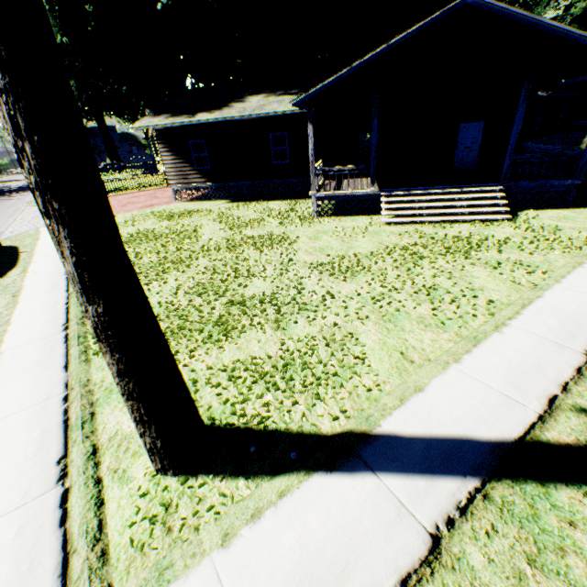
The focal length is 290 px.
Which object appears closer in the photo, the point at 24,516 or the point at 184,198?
the point at 24,516

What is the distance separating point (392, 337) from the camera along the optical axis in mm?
5535

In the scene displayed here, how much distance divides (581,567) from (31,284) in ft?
41.3

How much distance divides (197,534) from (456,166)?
1862cm

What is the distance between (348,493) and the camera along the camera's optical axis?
10.3 feet

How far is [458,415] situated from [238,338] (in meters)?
3.90

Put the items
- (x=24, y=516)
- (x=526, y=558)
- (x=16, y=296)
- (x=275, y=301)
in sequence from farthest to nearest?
(x=16, y=296), (x=275, y=301), (x=24, y=516), (x=526, y=558)

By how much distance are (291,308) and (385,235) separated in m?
5.68

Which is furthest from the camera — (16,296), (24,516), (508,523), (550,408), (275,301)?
(16,296)

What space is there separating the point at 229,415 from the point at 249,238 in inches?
319

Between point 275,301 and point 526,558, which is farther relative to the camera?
point 275,301

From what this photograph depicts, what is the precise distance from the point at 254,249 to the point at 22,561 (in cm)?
870

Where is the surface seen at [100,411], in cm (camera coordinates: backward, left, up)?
(-454, 299, -182)

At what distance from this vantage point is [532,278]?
702 cm

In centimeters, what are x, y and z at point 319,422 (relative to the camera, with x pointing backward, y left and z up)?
(-405, -36, -178)

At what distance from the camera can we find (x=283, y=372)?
4.90 metres

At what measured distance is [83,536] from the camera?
3.00 metres

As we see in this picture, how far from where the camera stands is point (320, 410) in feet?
13.9

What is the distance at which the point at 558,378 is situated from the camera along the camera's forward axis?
14.0 feet

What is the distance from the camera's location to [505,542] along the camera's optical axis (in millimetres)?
2676

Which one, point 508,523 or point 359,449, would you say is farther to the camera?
point 359,449

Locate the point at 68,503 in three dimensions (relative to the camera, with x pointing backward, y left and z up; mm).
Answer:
(-3299, 2531, -2356)

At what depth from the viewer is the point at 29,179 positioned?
2027 mm
